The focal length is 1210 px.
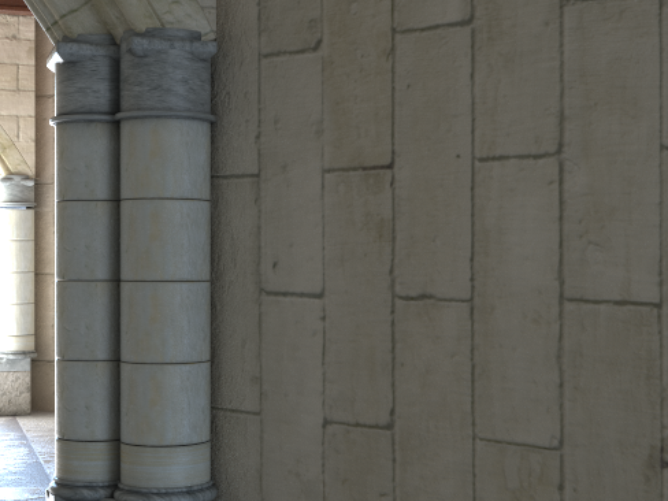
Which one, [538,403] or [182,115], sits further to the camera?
[182,115]

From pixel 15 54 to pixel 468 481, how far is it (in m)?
6.88

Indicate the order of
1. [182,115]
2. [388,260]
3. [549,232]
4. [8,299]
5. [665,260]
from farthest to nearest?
[8,299] → [182,115] → [388,260] → [549,232] → [665,260]

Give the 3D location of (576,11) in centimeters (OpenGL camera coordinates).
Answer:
(55, 54, -276)

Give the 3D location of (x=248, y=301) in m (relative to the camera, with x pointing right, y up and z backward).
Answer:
(-0.25, -0.15, -3.49)

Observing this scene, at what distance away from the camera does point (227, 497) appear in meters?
3.54

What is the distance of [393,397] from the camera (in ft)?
10.2

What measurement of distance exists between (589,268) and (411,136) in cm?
62

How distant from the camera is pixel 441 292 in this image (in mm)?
3013

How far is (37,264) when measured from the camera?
925 centimetres

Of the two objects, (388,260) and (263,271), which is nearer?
(388,260)

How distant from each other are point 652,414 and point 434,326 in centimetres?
62

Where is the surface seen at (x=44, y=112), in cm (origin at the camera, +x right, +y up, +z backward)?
(-219, 104, -923)

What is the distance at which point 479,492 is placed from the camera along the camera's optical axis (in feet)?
9.60

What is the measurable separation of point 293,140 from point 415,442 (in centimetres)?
91

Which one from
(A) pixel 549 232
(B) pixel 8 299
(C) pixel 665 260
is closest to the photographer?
(C) pixel 665 260

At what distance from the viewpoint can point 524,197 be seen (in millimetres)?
2849

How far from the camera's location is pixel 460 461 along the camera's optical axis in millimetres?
2966

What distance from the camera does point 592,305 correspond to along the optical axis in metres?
2.72

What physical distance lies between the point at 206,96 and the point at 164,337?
2.30 feet

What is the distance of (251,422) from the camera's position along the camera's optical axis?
11.4 ft

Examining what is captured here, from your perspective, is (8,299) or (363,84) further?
(8,299)

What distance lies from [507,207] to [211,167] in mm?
1068
